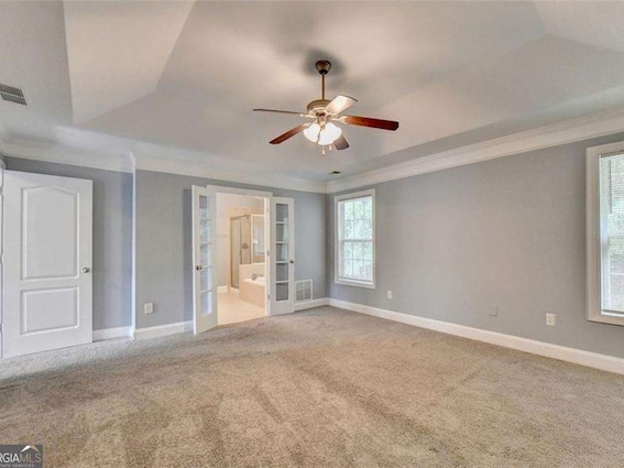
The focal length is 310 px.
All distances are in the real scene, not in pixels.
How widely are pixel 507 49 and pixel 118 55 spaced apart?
2674 mm

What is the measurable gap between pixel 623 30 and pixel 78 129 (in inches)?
178

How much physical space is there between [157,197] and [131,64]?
2332mm

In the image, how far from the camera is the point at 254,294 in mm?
6426

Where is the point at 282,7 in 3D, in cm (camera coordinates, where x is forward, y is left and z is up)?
(178, 17, 129)

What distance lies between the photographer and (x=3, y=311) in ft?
11.7

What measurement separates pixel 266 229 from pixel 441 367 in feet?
11.3

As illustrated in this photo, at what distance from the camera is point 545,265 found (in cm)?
326

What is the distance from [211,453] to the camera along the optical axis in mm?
1851

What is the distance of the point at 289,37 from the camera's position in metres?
2.04

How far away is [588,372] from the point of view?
2.79 m

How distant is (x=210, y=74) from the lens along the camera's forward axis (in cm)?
247

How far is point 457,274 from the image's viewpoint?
4.05 meters

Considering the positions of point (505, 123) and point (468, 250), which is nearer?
point (505, 123)

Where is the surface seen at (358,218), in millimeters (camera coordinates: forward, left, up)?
(5598, -848, 279)

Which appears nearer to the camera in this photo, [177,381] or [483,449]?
[483,449]

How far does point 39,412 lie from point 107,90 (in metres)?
2.50

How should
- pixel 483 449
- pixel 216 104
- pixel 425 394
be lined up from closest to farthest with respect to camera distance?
pixel 483 449, pixel 425 394, pixel 216 104

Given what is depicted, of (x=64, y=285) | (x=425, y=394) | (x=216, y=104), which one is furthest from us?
(x=64, y=285)

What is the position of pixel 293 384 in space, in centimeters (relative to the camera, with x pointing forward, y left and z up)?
(270, 16, -131)

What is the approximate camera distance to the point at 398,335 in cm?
403

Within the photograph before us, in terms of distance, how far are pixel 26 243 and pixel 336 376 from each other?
3749 mm

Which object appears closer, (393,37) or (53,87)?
(393,37)
